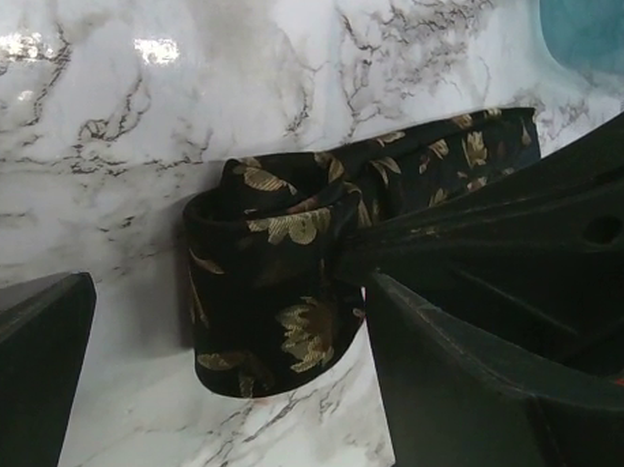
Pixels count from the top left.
[INFO] the patterned fabric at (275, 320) horizontal side vs hand: Right.
